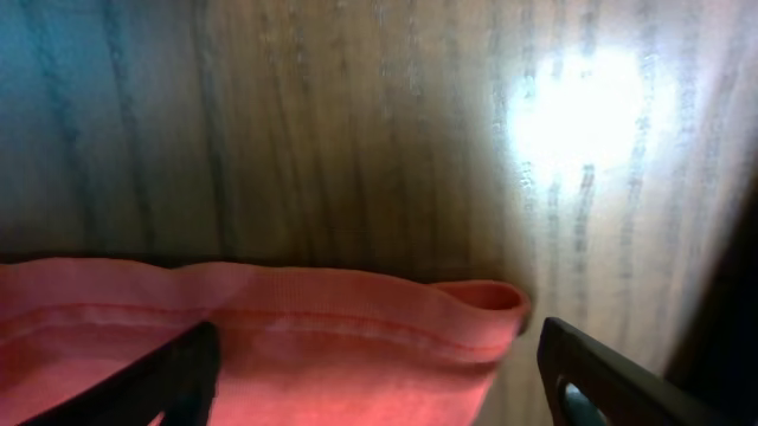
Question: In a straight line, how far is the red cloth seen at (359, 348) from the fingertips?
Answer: about 7 millimetres

